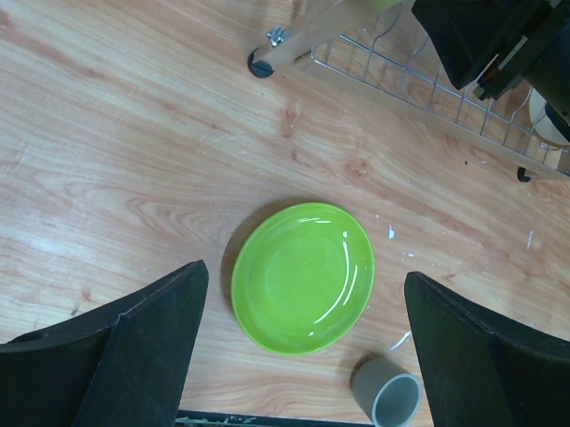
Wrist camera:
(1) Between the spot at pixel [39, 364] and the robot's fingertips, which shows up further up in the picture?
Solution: In the picture, the robot's fingertips appear further up.
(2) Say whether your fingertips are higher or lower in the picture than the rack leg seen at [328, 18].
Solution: In the picture, the fingertips appear lower than the rack leg seen at [328, 18].
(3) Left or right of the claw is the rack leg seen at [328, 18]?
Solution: It's right for the rack leg seen at [328, 18].
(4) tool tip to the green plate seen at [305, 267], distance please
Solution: That's about 21.0 cm.
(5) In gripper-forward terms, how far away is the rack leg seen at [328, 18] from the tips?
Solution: Estimated 14.0 cm.
